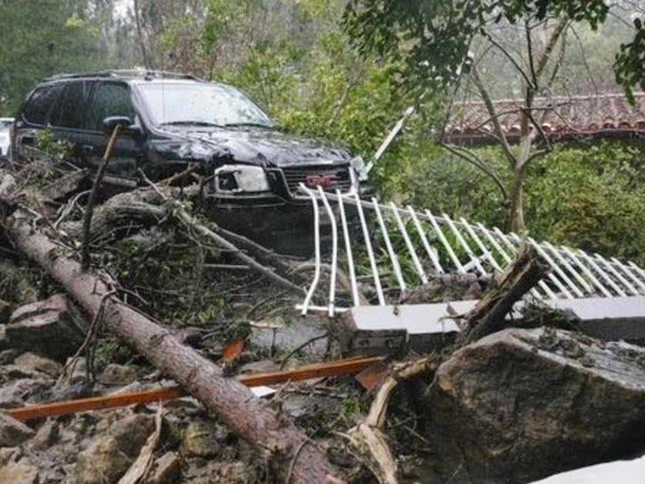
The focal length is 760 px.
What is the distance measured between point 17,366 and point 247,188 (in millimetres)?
2248

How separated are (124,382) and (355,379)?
157cm

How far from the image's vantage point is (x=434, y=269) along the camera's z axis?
21.2 feet

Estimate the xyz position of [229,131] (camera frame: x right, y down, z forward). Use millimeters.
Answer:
(-894, -1056, 7333)

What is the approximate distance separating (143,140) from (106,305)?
107 inches

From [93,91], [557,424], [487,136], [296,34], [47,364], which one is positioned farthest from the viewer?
[296,34]

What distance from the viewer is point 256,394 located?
12.7 feet

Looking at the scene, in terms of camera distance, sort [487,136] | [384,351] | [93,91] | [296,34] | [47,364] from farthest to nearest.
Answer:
[296,34]
[487,136]
[93,91]
[47,364]
[384,351]

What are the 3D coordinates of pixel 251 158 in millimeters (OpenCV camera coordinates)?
(-605, -710, 6516)

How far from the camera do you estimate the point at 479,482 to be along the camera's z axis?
11.2 ft

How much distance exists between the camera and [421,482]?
3.43 m

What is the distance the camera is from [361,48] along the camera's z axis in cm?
500

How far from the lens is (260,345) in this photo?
211 inches

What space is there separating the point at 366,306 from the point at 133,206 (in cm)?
261

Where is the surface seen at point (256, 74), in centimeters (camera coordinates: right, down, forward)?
(-96, -245, 1121)

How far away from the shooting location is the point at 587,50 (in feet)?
67.5

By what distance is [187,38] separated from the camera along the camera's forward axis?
44.7 ft

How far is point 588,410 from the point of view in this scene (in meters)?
3.24

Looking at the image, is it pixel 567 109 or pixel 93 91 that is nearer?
pixel 93 91

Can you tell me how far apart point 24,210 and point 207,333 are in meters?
2.68

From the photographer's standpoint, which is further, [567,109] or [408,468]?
[567,109]

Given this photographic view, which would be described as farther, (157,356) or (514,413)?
(157,356)

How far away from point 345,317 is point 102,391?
5.45ft
